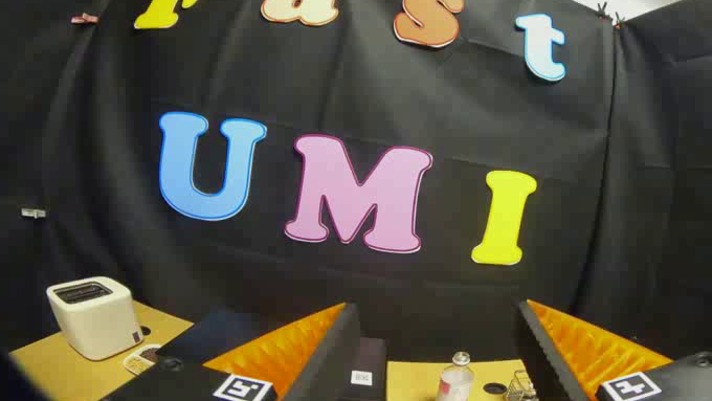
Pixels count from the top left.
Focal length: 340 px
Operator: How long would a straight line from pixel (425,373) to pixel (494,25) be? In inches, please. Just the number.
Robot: 43.5
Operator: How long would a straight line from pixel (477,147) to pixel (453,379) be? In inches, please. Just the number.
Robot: 25.7
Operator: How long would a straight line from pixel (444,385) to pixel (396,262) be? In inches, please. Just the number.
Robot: 16.0
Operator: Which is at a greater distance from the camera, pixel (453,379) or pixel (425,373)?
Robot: pixel (425,373)
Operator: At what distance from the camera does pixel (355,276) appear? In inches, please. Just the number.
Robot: 34.2
